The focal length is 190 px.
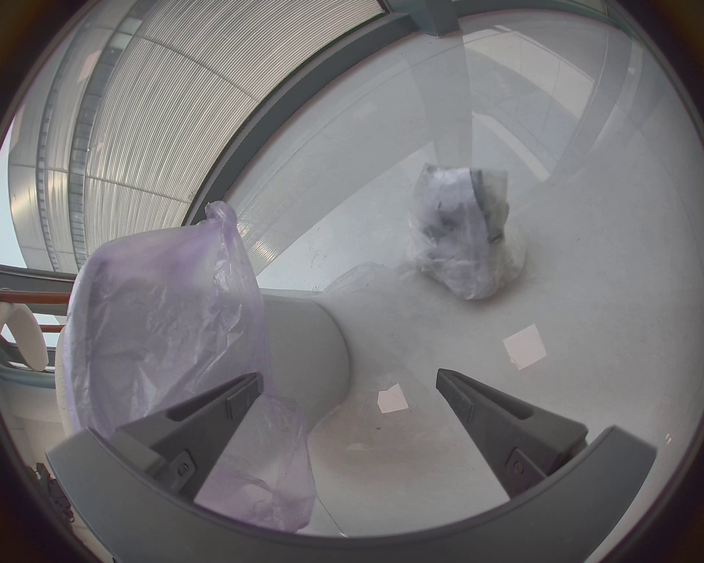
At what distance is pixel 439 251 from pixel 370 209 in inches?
4.06

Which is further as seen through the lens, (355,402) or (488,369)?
(355,402)

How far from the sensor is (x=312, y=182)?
25.5 centimetres

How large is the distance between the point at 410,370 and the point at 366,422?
0.311 feet

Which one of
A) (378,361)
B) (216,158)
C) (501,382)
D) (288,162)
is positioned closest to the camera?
(501,382)

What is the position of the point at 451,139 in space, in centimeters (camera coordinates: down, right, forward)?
(-15.4, 10.8, 15.9)

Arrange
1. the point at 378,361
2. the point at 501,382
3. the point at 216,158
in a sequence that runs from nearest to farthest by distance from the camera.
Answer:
the point at 501,382 → the point at 378,361 → the point at 216,158

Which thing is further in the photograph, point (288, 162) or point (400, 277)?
point (288, 162)

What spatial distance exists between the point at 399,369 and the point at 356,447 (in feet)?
0.438

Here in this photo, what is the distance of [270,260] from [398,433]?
305 millimetres

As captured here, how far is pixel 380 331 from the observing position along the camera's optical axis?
0.207 meters

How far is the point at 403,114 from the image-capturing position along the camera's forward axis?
18.6 cm

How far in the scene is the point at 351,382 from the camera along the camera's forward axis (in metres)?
0.224

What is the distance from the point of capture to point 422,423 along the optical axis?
0.549 ft

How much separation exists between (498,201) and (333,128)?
0.871 ft

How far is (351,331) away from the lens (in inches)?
8.92

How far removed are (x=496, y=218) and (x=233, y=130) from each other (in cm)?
55.4

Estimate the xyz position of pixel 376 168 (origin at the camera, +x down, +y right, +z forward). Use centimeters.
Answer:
(-13.5, 3.0, 20.5)

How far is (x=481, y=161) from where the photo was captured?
14.6cm

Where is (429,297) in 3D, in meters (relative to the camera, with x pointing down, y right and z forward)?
(0.015, 0.077, 0.178)

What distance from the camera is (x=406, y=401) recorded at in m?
0.183

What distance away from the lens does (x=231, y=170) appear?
372 millimetres
